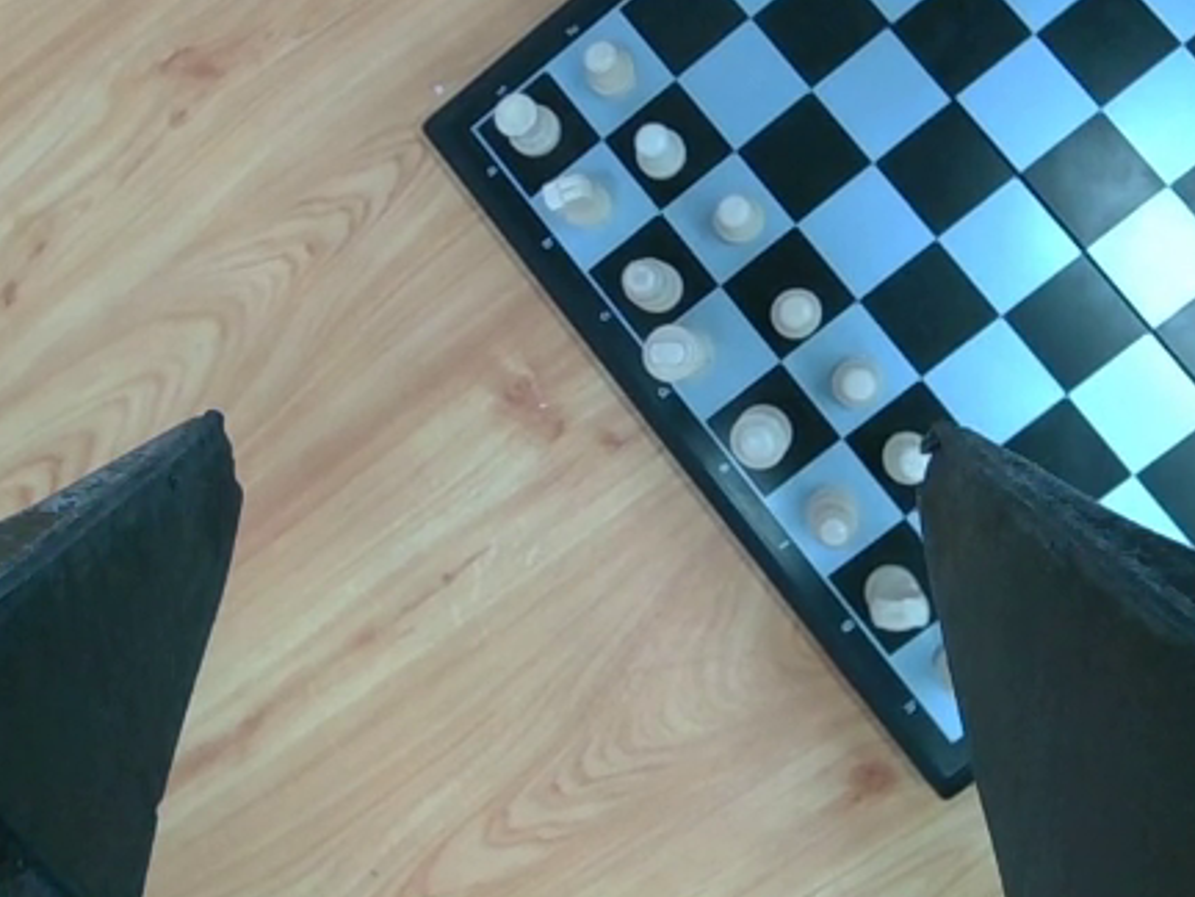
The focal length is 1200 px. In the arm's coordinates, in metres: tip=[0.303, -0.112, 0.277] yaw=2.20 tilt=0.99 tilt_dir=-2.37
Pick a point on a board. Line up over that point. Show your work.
Board: at (1182, 261)
Going straight down, the gripper lands at: (737, 426)
Error right in the image ≈ 0.136 m
Error up in the image ≈ 0.052 m
Image right, in the arm's axes = (cos(yaw), sin(yaw)) = (cos(2.20), sin(2.20)) = (-0.589, 0.808)
Image up, in the arm's axes = (-sin(yaw), cos(yaw)) = (-0.808, -0.589)
Move = error right · image right + error up · image up = 0.136 · (-0.589, 0.808) + 0.052 · (-0.808, -0.589) = (-0.122, 0.079) m
New position = tip + move = (0.303, -0.112) + (-0.122, 0.079) = (0.181, -0.033) m
Distance to move = √((-0.122)² + 0.079²) = 0.145 m
Lined up before the move (within 0.02 m)? 0.145 ≥ 0.02, so no
